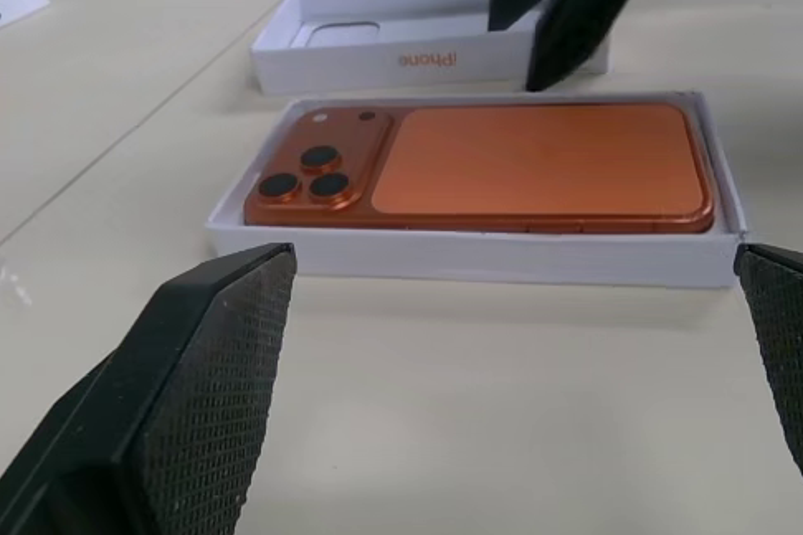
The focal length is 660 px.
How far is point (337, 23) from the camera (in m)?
0.395
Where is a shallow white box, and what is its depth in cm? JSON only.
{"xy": [473, 256], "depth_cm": 20.5}
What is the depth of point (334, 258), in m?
0.215
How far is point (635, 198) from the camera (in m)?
0.204
